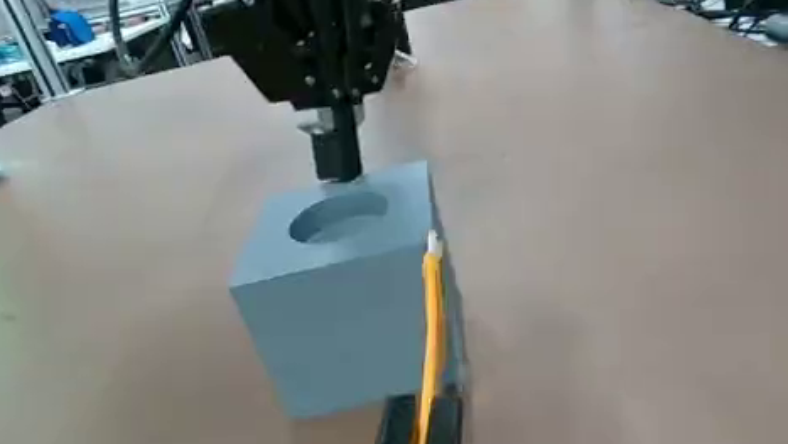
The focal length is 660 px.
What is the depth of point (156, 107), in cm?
107.4
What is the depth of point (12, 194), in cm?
77.6
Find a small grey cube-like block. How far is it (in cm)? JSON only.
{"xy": [324, 286], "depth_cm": 27.4}
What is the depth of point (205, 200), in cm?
61.7
